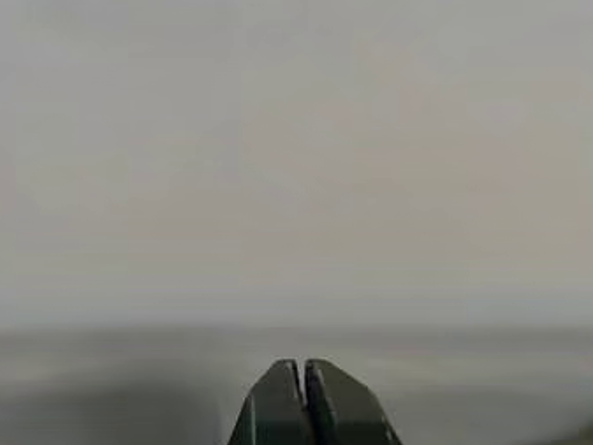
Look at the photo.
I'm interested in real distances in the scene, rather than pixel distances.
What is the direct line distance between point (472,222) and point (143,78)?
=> ~6.4 inches
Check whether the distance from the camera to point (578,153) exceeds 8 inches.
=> yep
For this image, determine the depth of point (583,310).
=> ~11.4 inches
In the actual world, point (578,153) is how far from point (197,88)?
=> ~6.6 inches
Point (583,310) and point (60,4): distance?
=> ~10.7 inches
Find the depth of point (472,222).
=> ~12.1 inches
